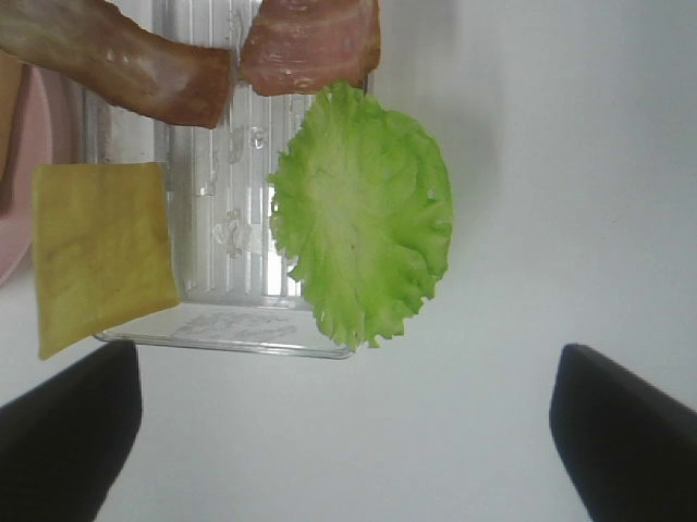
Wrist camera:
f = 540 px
(1) Which way would a fan aimed from the lettuce at x=365, y=212 at the cheese at x=99, y=250 push the air, right or left as seen by the camera?
Solution: Left.
(2) In an image editor, if I drag the bacon strip at x=121, y=60 horizontally until it overlaps the gripper, which direction, left or right, do I drag?
Solution: Right.
(3) If a printer prints this photo starting from its top edge, which of the lettuce at x=365, y=212 or the bacon strip at x=121, y=60 gets printed first?
Solution: The bacon strip.
(4) If the cheese at x=99, y=250 drifted to the right in the image, would it gain clearance from the lettuce at x=365, y=212?
Solution: No.
(5) Coming at the bacon strip at x=121, y=60 from the side nearest the gripper: is that from the right or left in the image?
Solution: Right.
